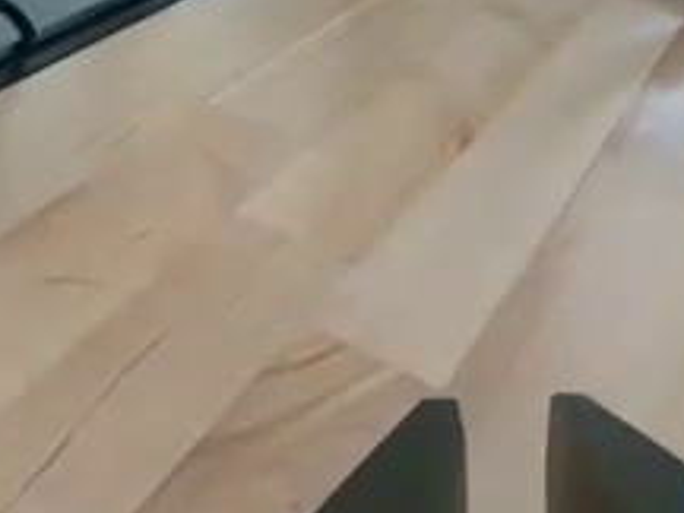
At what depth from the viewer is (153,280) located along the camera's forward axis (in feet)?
1.024

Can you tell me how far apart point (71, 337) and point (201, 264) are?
0.050 m

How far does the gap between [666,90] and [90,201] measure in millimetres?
286

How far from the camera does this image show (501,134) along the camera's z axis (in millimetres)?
419

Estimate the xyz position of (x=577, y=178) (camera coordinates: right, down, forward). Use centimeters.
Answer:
(9.3, -3.1, 40.3)

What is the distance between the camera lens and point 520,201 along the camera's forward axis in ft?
1.255

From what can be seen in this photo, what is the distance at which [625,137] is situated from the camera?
0.439m

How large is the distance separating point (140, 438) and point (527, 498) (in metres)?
0.101

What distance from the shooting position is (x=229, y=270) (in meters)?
0.322

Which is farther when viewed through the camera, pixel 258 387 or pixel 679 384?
pixel 679 384

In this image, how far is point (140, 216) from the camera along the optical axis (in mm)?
335

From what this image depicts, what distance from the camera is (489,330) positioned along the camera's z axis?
1.051 ft

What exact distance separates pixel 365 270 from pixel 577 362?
0.073 metres

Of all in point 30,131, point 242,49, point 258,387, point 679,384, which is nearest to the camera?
point 258,387

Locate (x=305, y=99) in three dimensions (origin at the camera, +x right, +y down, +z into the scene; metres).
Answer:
(-0.014, -0.062, 0.413)

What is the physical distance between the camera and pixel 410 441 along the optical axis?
9.2 cm

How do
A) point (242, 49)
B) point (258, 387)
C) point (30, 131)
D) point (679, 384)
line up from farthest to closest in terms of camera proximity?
point (242, 49) → point (30, 131) → point (679, 384) → point (258, 387)

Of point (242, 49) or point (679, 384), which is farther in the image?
point (242, 49)

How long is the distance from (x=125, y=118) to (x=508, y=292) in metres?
0.151

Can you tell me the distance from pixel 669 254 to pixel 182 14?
0.229 metres

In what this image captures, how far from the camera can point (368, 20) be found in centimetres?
48.4

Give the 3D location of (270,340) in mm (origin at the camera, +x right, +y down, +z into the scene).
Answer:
(-20, 24, 301)
